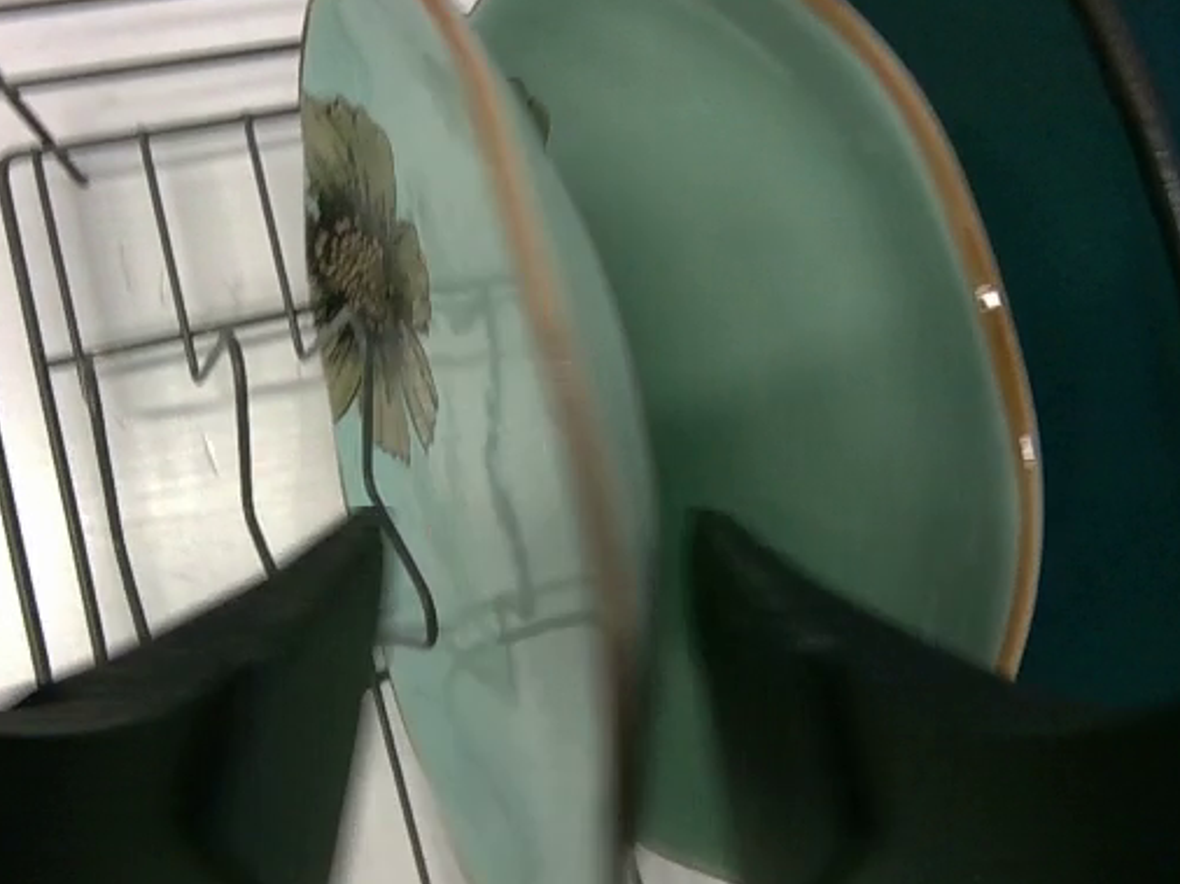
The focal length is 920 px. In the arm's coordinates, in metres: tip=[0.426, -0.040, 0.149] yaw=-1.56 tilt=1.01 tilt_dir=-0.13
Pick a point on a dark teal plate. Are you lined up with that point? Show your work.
Dark teal plate: at (1104, 171)
Spot straight below the gripper: (448, 530)
Offset right in the image: about 0.075 m
Offset up in the image: about 0.049 m
Image right, in the arm's axes = (cos(yaw), sin(yaw)) = (cos(-1.56), sin(-1.56)) = (0.011, -1.000)
Image up, in the arm's axes = (-sin(yaw), cos(yaw)) = (1.000, 0.011)
Move = offset right * image right + offset up * image up = 0.075 * (0.011, -1.000) + 0.049 * (1.000, 0.011) = (0.050, -0.074) m
Target = tip + move = (0.426, -0.040) + (0.050, -0.074) = (0.476, -0.114) m
Length of the move = sqrt(0.050^2 + (-0.074)^2) = 0.089 m
Lined up (within 0.02 m)? 0.089 >= 0.02, so no
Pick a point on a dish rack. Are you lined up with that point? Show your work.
Dish rack: at (10, 311)
Spot straight below the gripper: (448, 530)
Offset right in the image: about -0.131 m
Offset up in the image: about 0.065 m
Image right, in the arm's axes = (cos(yaw), sin(yaw)) = (cos(-1.56), sin(-1.56)) = (0.011, -1.000)
Image up, in the arm's axes = (-sin(yaw), cos(yaw)) = (1.000, 0.011)
Move = offset right * image right + offset up * image up = -0.131 * (0.011, -1.000) + 0.065 * (1.000, 0.011) = (0.064, 0.132) m
Target = tip + move = (0.426, -0.040) + (0.064, 0.132) = (0.490, 0.092) m
Length of the move = sqrt(0.064^2 + 0.132^2) = 0.147 m
Lined up (within 0.02 m)? 0.147 >= 0.02, so no
